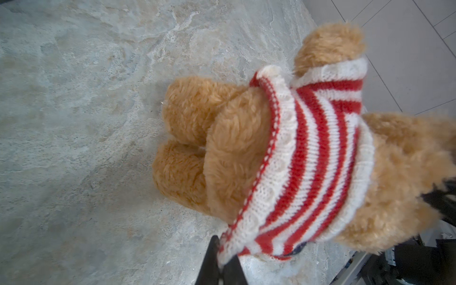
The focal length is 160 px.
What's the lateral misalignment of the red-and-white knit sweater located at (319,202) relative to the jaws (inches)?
It's 2.1 inches to the right.
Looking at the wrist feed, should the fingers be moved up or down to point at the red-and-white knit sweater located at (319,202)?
In the picture, up.
